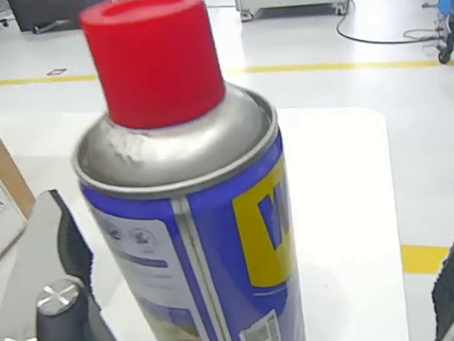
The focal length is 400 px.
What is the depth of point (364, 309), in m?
0.235
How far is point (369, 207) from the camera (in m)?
0.306
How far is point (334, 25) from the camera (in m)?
2.965
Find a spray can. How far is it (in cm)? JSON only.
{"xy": [200, 209], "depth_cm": 10.5}
